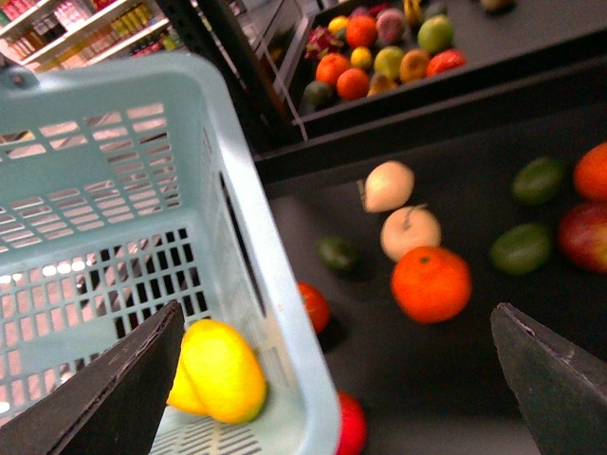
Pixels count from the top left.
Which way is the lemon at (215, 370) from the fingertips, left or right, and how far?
0.074 meters to the left

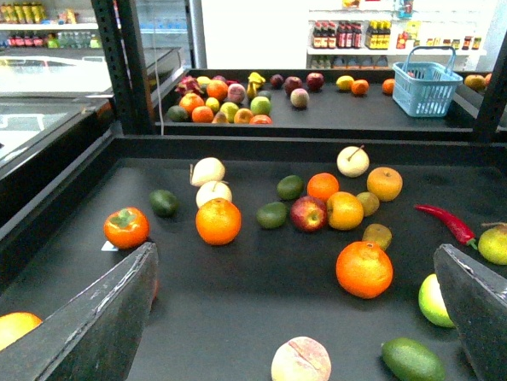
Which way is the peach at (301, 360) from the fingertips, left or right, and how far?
0.040 meters to the right

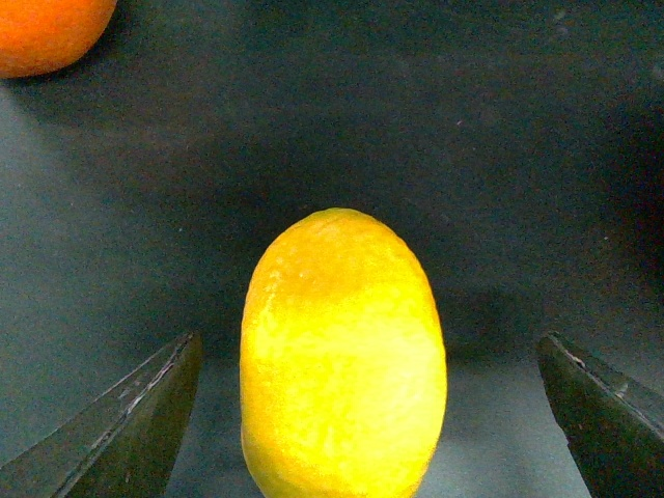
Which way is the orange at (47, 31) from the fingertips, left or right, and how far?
0.111 meters to the left

